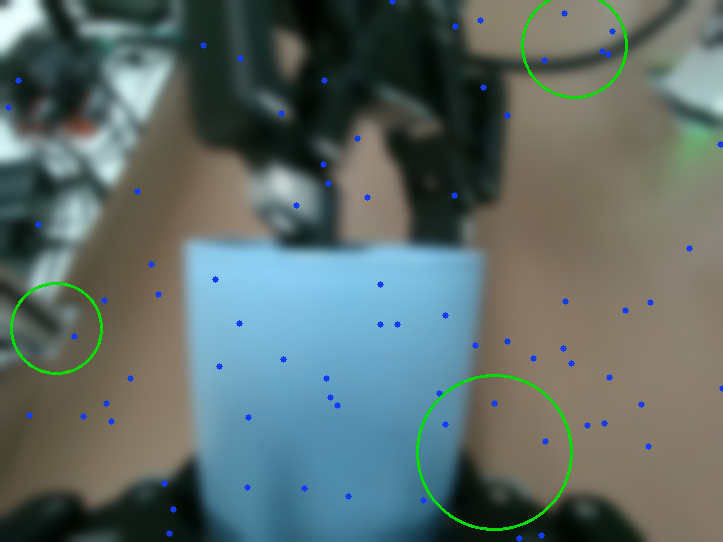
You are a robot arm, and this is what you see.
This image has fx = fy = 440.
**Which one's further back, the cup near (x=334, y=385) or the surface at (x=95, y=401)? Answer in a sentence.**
The farther one is the surface at (x=95, y=401).

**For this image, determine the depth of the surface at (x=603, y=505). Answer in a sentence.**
The surface at (x=603, y=505) sits about 4.1 inches away.

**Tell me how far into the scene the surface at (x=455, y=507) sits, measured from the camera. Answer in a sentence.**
Its depth is about 4.7 inches.

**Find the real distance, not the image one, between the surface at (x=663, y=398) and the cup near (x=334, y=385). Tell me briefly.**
Best guess: 20.0 inches.

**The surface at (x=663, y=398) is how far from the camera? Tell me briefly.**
About 18.2 inches.

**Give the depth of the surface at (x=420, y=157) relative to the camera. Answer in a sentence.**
I'd say 8.7 inches.

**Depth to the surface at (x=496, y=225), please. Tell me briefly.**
Estimated at 24.1 inches.

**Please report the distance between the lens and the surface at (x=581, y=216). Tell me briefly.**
24.5 inches, roughly.

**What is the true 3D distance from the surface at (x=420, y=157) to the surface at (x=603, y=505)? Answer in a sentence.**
I get 6.6 inches.

